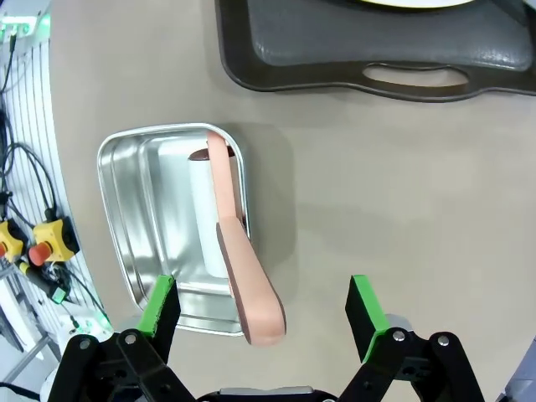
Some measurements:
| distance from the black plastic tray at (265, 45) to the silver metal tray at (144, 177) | 16.6 centimetres. |
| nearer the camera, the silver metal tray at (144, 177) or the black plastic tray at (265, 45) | The black plastic tray. |
